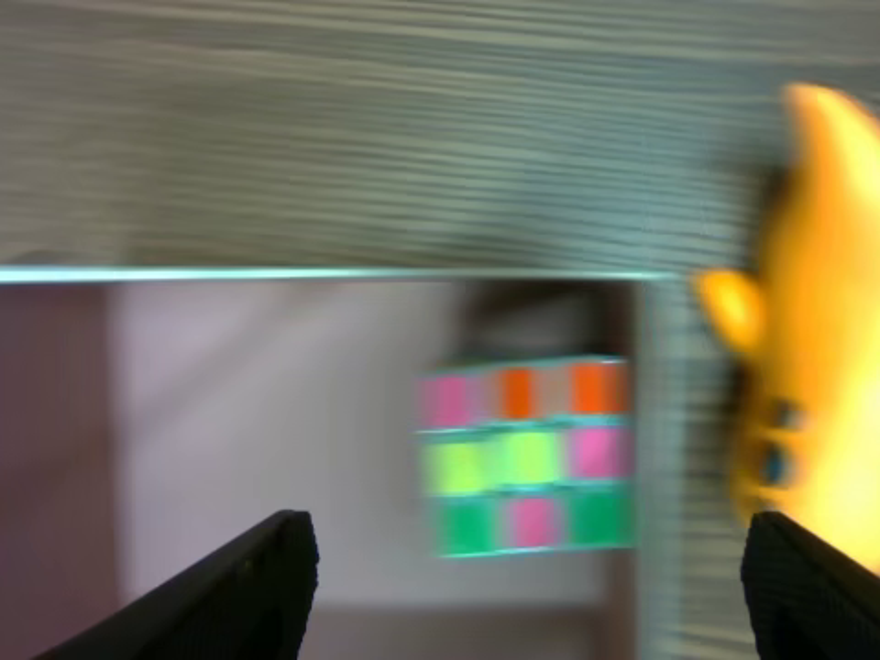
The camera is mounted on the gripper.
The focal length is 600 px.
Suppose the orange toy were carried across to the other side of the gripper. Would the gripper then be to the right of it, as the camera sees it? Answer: yes
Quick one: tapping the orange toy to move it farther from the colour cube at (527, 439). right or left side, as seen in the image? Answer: left
